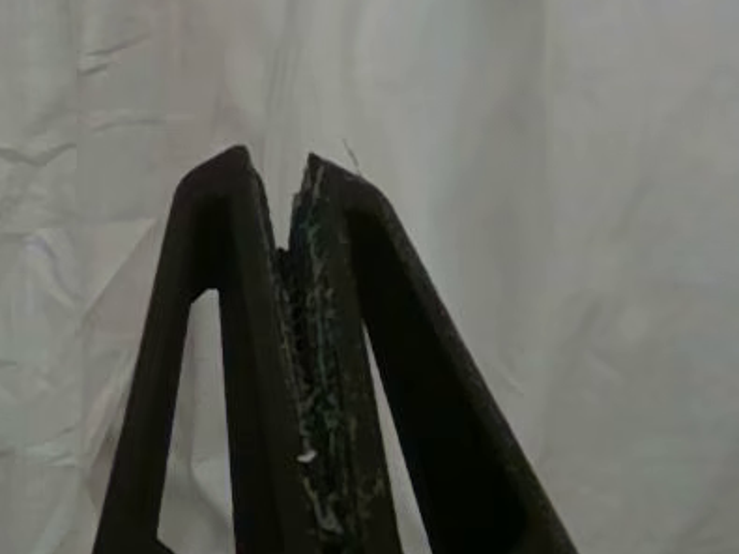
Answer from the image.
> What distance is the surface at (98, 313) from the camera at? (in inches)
12.9
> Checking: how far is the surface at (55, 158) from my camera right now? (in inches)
12.5
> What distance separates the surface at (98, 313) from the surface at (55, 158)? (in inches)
1.8
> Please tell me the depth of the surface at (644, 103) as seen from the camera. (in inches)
14.0
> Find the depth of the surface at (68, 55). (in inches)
12.4
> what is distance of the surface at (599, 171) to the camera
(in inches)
14.0
